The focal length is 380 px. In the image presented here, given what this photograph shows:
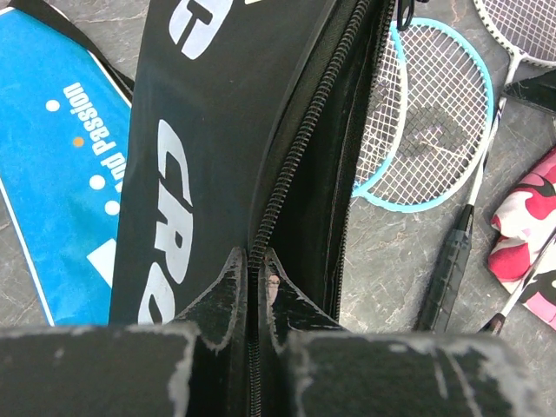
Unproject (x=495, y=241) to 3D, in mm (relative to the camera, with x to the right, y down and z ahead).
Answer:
(249, 37, 440)

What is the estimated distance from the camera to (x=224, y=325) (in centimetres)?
7.6

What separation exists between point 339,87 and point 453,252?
349 mm

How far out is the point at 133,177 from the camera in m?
0.228

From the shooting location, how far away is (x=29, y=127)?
299 mm

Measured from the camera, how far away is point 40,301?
28.8 cm

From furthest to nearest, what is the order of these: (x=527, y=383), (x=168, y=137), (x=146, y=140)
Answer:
(x=146, y=140), (x=168, y=137), (x=527, y=383)

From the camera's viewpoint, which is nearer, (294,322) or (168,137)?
(294,322)

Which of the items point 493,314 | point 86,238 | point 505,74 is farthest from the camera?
point 505,74

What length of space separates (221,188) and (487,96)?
1.444 ft

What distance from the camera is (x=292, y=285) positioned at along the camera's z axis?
0.338 feet

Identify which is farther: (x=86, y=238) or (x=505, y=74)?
(x=505, y=74)

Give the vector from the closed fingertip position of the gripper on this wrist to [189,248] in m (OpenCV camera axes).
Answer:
(-0.031, -0.001, 0.020)

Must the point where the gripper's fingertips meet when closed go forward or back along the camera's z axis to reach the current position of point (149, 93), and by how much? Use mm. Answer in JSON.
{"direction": "forward", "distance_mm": 54}

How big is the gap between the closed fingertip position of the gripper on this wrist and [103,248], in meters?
0.203

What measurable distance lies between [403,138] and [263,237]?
34.6cm

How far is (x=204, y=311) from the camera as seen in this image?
84mm

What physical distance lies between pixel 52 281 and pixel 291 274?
23.4 centimetres

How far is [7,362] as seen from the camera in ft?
0.101

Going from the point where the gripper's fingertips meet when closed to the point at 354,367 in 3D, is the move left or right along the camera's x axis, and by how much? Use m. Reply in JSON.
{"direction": "right", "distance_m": 0.016}

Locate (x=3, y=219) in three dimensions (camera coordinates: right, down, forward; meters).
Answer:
(-0.236, 0.009, 0.308)

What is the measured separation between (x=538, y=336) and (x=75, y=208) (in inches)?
19.95

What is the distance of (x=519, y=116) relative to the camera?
0.477 metres

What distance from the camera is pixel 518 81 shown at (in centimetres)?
48.4

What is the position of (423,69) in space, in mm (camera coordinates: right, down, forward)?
(168, -161, 443)

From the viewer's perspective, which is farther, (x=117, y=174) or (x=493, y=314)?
(x=493, y=314)

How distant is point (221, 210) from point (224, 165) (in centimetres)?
1.7
